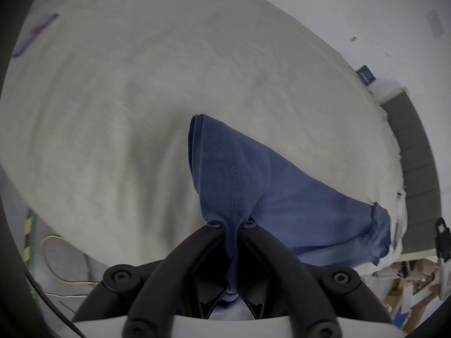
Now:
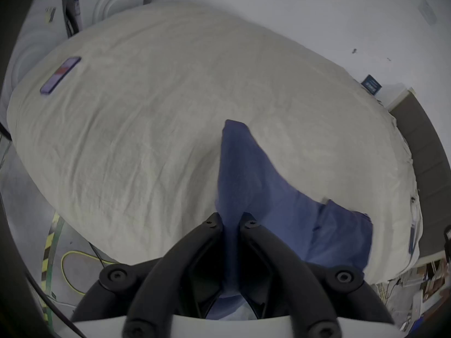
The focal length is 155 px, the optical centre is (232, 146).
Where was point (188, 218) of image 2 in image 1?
[176, 206]
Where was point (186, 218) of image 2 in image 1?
[173, 206]
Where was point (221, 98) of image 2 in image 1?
[218, 55]
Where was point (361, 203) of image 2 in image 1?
[357, 189]
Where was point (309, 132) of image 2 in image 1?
[312, 107]
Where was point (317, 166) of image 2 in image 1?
[320, 145]
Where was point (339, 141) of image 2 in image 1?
[339, 121]
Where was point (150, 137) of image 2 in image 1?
[125, 94]
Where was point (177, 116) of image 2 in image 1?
[162, 70]
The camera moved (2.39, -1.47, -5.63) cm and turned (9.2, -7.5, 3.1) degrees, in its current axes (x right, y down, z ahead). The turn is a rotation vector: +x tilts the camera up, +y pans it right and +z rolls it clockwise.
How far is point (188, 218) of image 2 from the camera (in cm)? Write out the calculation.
In image 1: (176, 206)
Lens distortion: too large to triangulate
Depth ≈ 19.7 cm
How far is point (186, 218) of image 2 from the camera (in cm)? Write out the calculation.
In image 1: (173, 206)
Lens distortion: too large to triangulate
Depth ≈ 19.7 cm
